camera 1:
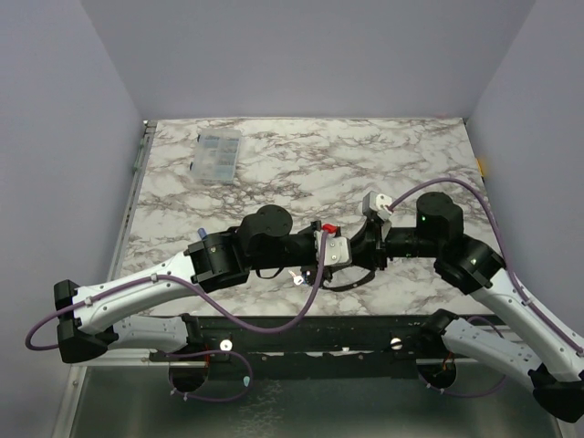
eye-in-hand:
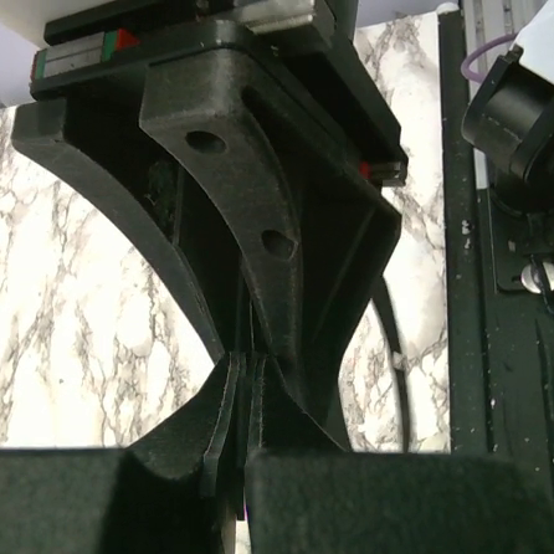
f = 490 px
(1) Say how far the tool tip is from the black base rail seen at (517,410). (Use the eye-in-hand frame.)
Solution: 12.8 inches
